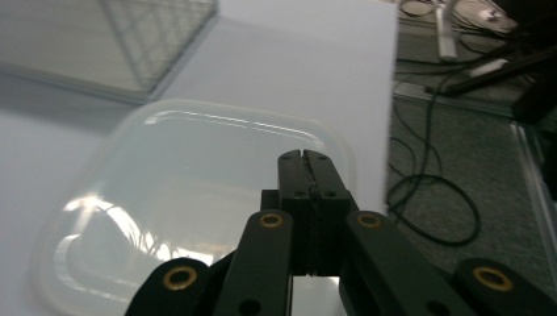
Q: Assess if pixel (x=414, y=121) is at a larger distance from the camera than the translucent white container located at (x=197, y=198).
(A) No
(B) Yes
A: B
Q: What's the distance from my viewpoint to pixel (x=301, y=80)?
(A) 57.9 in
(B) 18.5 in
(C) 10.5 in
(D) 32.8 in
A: C
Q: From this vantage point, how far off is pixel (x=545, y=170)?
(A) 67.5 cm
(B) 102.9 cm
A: B
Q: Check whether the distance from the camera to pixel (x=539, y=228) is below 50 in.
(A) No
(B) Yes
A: B
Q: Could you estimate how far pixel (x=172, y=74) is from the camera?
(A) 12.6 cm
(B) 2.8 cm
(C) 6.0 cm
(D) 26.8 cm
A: D
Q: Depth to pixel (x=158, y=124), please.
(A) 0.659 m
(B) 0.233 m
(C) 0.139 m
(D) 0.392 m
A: B
